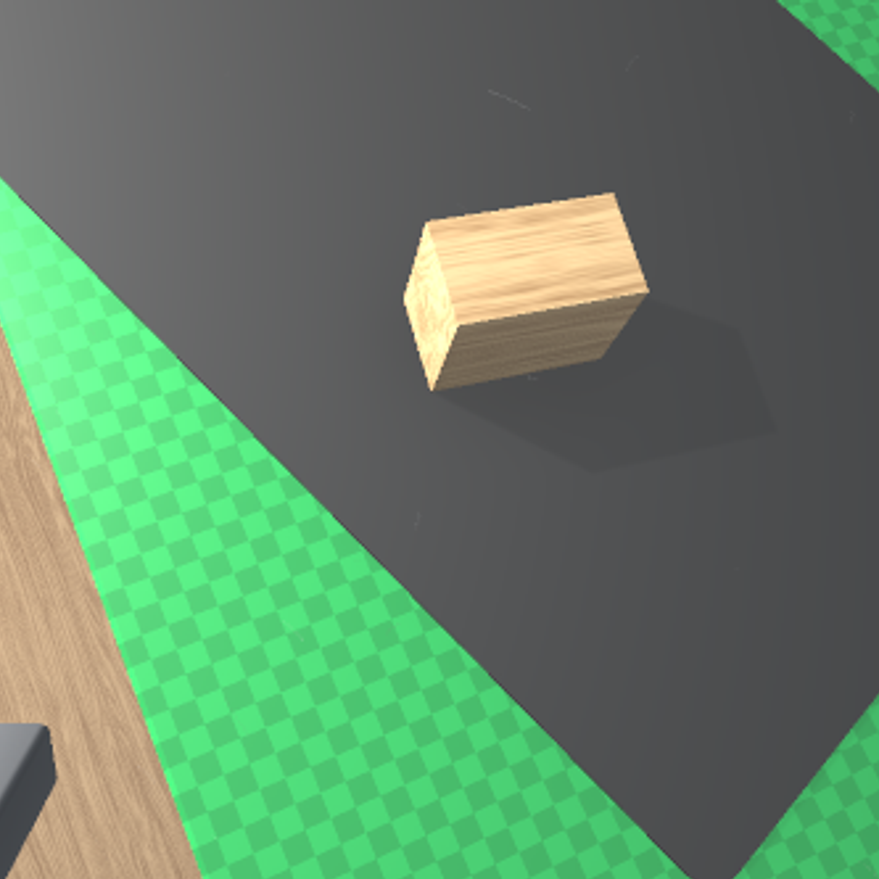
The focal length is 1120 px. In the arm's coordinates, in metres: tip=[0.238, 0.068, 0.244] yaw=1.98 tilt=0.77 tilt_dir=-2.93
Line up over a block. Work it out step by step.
Block: pixel (521, 289)
Going straight down, the gripper lands at: (336, 827)
Gap right in the picture: about 0.049 m
Gap up in the picture: about 0.173 m
Picture right, in the arm's axes = (cos(yaw), sin(yaw)) = (cos(1.98), sin(1.98)) = (-0.398, 0.917)
Picture up, in the arm's axes = (-sin(yaw), cos(yaw)) = (-0.917, -0.398)
Move = gap right * picture right + gap up * picture up = 0.049 * (-0.398, 0.917) + 0.173 * (-0.917, -0.398) = (-0.178, -0.024) m
Target = tip + move = (0.238, 0.068) + (-0.178, -0.024) = (0.060, 0.044) m
Distance to move = sqrt((-0.178)^2 + (-0.024)^2) = 0.180 m
Lined up before moving (within 0.02 m)? 0.180 >= 0.02, so no
